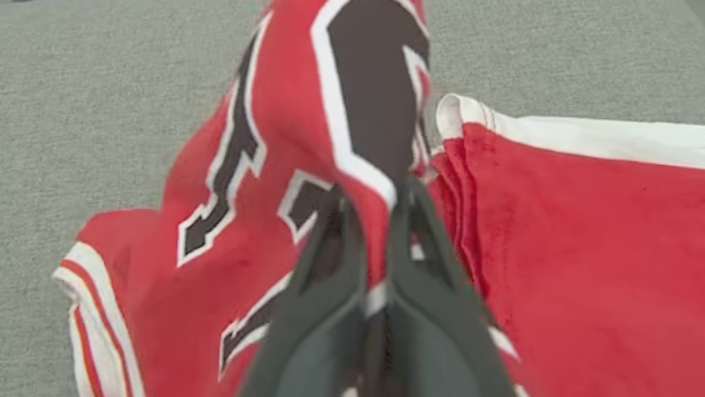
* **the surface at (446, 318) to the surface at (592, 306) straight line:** 16.5 centimetres.
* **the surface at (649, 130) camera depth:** 28.2 centimetres.
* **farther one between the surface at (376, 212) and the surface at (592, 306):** The surface at (592, 306).
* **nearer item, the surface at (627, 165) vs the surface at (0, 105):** The surface at (627, 165).
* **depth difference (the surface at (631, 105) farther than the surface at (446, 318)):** 25.5 centimetres.
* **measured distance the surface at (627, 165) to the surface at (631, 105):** 8.2 centimetres.
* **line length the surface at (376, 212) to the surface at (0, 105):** 33.4 centimetres.
